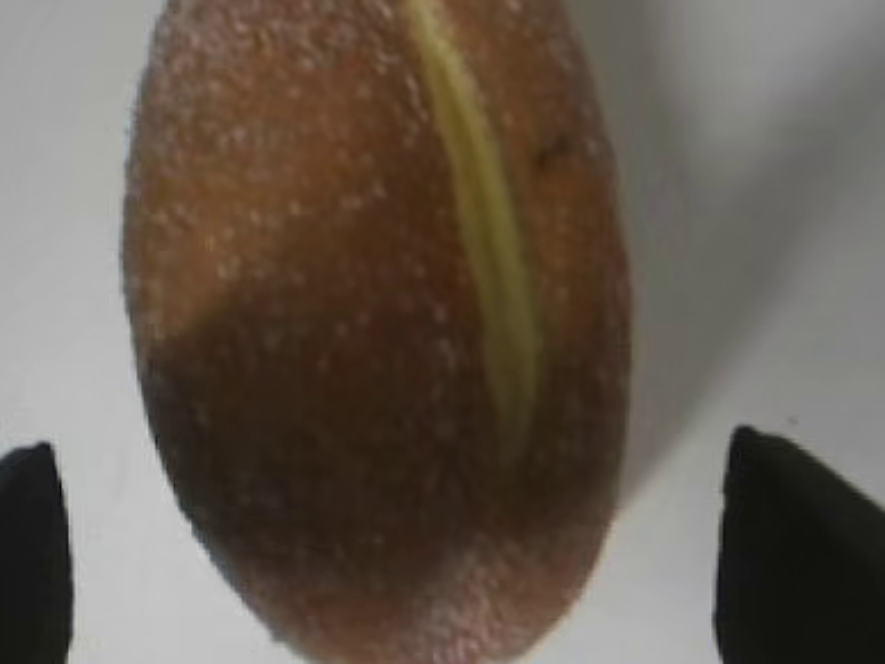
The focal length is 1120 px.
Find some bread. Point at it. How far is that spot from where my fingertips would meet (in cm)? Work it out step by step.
Where the fingertips would meet: pixel (391, 517), depth ≈ 12.1 cm
Bread: pixel (377, 243), depth ≈ 11.9 cm
Ahead = object depth - fingertip depth = 11.9 - 12.1 = -0.2 cm
Right of the fingertips ≈ -0.1 cm
Down from the fingertips ≈ -3.0 cm
Total distance = √(ahead² + right² + down²) = √((-0.2)² + (-0.1)² + (-3.0)²) = 3.0 cm
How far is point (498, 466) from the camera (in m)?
0.126
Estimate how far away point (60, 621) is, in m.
0.117
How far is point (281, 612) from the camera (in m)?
0.136
